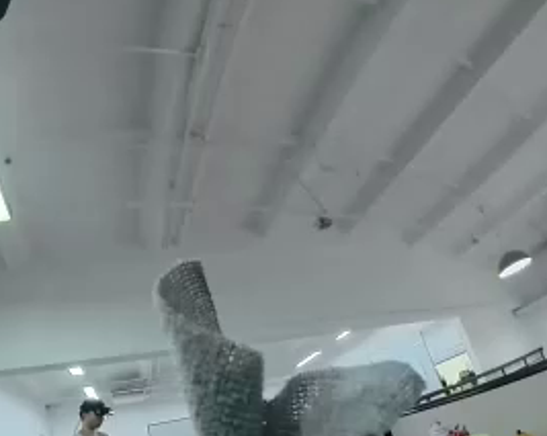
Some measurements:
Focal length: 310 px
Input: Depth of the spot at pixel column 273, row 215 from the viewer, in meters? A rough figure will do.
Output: 3.73 m
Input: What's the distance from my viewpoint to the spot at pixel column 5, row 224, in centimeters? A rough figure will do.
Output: 225 cm
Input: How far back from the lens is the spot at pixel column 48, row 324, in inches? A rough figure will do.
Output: 93 in
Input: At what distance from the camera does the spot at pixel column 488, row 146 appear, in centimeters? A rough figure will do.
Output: 393 cm
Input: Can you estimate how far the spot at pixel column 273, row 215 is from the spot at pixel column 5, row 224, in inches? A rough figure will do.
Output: 109 in
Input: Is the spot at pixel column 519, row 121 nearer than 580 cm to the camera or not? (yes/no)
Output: yes
